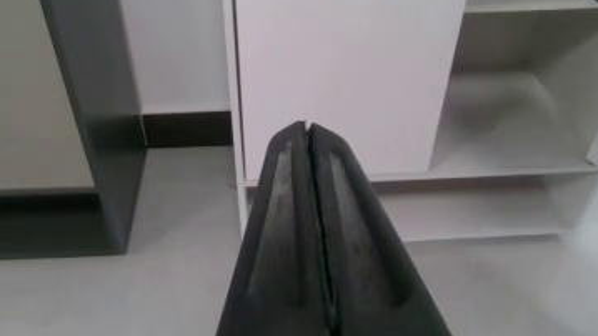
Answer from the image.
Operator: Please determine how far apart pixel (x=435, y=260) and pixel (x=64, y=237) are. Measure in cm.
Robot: 52.5 centimetres.
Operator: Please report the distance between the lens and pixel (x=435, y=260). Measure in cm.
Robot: 79.7 centimetres.
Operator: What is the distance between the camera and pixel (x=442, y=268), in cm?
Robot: 78.7 centimetres.
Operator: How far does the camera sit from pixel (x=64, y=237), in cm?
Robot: 74.9 centimetres.
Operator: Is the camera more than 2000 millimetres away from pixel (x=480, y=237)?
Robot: Nope.
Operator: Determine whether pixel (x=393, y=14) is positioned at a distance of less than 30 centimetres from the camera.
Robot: Nope.
